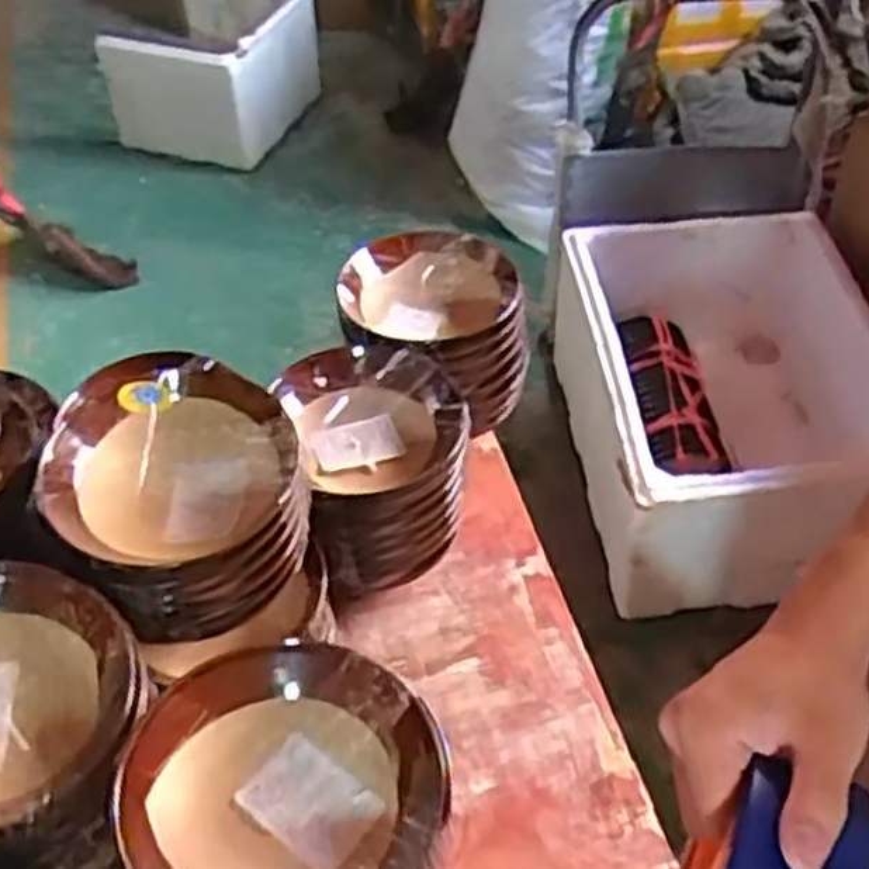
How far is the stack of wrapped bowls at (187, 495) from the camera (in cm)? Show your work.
Opposite edges: (170, 350), (170, 643)
Physical span ≈ 19.4 cm
Span in the image = 643 - 350 = 293 px
Focal length ≈ 1040 px
Distance = focal length * physical span / span in the image = 1040 * 19.4 / 293 = 68.9 cm
